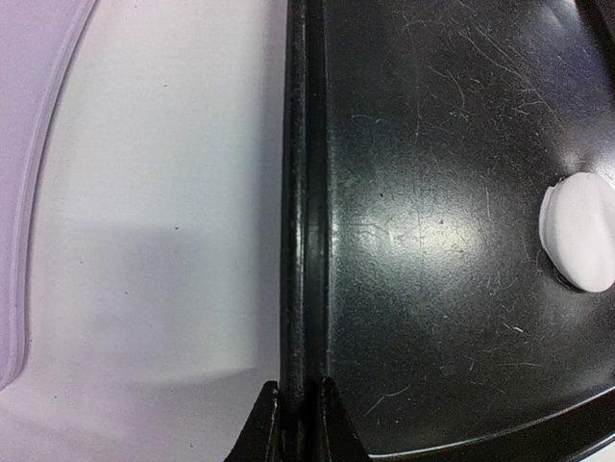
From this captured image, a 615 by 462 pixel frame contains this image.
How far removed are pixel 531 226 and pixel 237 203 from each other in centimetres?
11.7

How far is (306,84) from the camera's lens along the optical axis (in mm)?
109

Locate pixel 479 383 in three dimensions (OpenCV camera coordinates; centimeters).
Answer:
(7.1, 6.2, 10.5)

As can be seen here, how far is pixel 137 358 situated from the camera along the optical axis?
0.343ft

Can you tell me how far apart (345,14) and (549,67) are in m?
0.108

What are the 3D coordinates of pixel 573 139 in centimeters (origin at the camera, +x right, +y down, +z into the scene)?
(13.4, -4.2, 11.6)

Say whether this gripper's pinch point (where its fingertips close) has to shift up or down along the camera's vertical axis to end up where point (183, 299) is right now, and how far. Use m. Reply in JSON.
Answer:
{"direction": "up", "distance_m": 0.027}

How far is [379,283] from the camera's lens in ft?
0.349

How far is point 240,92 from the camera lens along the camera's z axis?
11.4 centimetres

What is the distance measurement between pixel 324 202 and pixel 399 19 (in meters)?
0.089

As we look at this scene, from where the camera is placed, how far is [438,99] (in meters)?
0.114

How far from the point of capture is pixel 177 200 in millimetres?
110

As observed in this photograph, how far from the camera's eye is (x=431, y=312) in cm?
10.6

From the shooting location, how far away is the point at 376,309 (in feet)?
0.347

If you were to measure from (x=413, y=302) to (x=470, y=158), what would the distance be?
2.31 inches

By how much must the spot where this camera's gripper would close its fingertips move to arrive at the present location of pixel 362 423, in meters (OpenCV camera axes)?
(0.024, 0.019, 0.009)

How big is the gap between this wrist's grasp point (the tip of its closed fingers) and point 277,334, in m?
0.022

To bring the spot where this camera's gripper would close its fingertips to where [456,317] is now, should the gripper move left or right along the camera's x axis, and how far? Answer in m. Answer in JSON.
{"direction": "right", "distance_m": 0.058}

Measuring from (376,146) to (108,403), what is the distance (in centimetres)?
14.3

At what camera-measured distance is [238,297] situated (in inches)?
4.23

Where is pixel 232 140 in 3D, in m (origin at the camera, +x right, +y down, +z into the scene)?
(-0.023, -0.030, 0.112)

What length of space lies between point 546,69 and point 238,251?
169 millimetres
